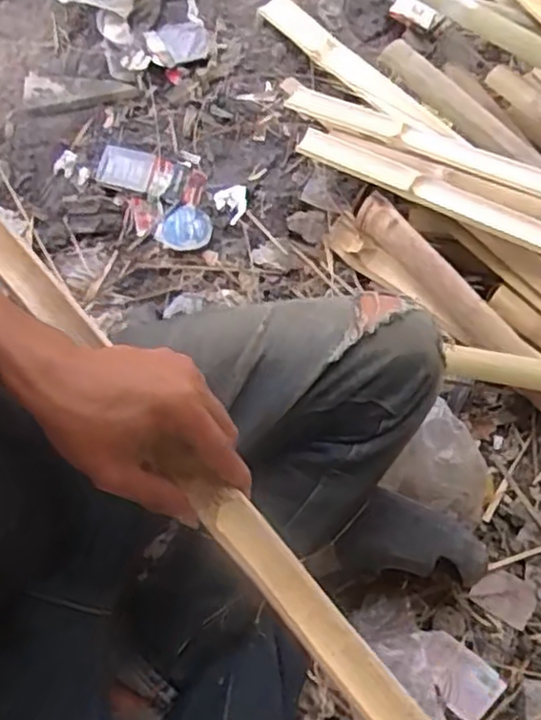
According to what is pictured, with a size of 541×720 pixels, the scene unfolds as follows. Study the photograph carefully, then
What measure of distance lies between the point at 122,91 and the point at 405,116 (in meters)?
0.381

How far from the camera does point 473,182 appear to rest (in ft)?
2.628

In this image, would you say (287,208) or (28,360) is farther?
(287,208)

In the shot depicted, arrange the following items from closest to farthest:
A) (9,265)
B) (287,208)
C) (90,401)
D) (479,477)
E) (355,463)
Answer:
(90,401), (9,265), (355,463), (479,477), (287,208)

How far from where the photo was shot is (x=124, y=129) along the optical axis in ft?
3.093

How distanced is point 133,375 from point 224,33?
754mm

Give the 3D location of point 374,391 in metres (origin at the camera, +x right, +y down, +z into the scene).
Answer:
(0.091, 0.028, 0.595)

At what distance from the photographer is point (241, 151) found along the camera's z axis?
93.9cm

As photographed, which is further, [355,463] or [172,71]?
[172,71]

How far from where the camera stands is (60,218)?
90.9cm

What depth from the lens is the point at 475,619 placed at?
709mm

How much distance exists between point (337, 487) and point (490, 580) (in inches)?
9.70

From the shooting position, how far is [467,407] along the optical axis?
814 millimetres

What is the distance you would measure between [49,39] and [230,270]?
43.4 centimetres

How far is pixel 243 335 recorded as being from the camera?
0.595m

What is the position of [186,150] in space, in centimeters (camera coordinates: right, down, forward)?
(-11.2, -28.1, 93.6)

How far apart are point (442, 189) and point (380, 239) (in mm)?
91

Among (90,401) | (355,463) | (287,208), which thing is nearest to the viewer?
(90,401)

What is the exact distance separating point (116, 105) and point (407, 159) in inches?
15.89

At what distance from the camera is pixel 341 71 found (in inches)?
36.78

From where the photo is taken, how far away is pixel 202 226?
0.902m

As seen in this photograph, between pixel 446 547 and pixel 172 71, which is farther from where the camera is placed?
pixel 172 71

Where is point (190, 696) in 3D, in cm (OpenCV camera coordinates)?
(-7.2, 30.5, 61.4)
